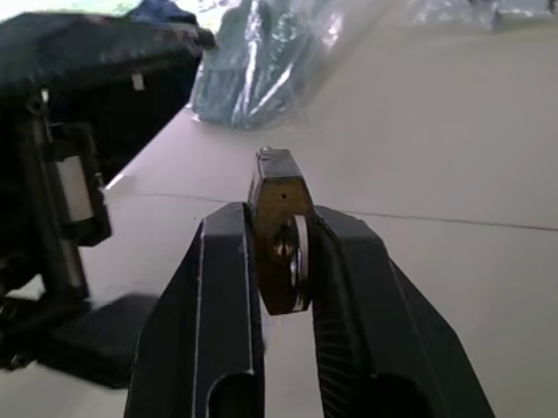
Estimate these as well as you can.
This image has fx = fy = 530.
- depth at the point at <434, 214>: 0.31 m
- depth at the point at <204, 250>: 0.08 m
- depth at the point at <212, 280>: 0.07 m
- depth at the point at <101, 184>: 0.14 m
